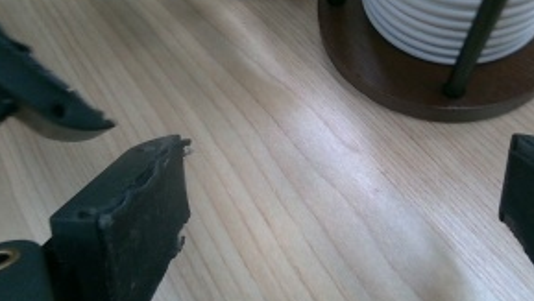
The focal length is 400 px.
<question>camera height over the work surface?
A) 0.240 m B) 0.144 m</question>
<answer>B</answer>
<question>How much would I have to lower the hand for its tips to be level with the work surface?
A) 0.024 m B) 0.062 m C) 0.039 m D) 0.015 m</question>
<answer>C</answer>
